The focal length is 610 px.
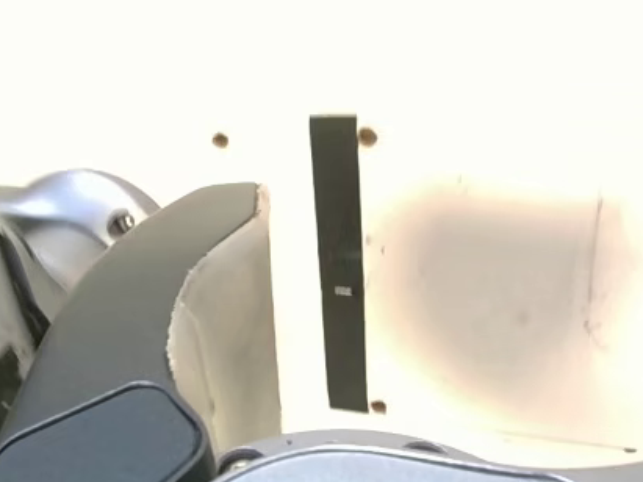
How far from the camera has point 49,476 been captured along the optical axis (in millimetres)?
63

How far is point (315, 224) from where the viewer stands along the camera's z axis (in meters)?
0.28

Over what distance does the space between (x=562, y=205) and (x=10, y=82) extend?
25.2cm

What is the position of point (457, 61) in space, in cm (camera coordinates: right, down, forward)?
(5.1, -6.7, 23.5)

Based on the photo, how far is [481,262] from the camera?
0.867 ft

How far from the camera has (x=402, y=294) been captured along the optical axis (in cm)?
27.9

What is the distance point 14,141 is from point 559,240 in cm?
25.5

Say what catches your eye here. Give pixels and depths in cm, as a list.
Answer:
- thin black strip (338, 262): 27.9 cm

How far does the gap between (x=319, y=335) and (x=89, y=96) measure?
156 millimetres

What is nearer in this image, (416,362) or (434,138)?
(434,138)

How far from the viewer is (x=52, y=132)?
0.28 m

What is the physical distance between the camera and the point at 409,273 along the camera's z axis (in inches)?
10.77

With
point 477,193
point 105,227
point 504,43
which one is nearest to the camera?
point 504,43

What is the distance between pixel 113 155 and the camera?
0.28m

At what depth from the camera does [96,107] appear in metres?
0.28

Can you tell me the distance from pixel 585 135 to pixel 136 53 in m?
0.18

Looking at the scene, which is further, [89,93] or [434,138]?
[89,93]

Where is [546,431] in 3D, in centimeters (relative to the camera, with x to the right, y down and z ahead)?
(10.4, 8.8, 29.1)
